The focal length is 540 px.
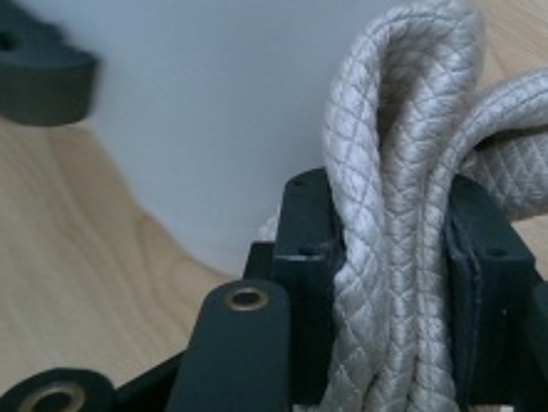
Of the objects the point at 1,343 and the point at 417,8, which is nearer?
the point at 417,8

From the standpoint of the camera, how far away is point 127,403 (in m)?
0.065

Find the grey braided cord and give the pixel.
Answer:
[402,152]

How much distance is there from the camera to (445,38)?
0.080 meters

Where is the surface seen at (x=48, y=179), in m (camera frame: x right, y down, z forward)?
(-0.072, -0.009, 0.182)

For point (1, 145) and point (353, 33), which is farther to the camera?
point (1, 145)

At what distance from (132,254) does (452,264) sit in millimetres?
108

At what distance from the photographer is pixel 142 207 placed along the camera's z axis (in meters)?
0.170

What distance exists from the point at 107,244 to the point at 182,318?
0.035 m

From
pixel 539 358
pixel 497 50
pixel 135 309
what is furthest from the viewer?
pixel 497 50

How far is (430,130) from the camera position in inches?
3.27

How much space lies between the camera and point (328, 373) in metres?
0.078

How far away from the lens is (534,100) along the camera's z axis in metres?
0.085

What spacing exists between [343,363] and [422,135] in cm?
3.7

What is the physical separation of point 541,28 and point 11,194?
0.616 ft

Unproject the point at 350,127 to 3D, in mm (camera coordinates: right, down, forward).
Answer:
(11, -12, 79)

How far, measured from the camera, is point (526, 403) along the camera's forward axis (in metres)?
0.069

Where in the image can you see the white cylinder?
[189,31]

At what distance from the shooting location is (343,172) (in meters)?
0.080
